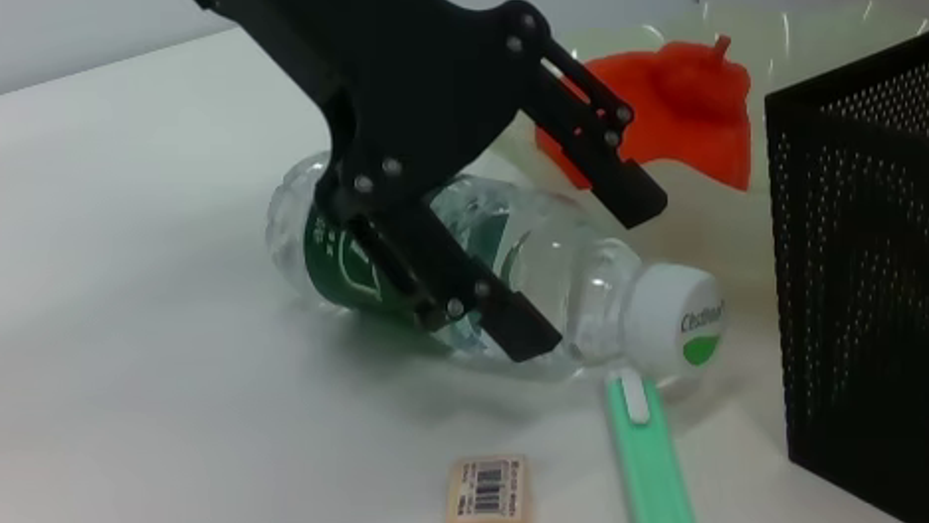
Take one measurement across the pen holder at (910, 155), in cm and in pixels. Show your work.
True size ≈ 12.6 cm
Opposite edges: (907, 44), (907, 522)
Size in pixels = 522 - 44 = 478 px
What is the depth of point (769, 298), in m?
0.43
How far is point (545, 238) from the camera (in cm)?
39.7
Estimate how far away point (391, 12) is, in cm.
31.9
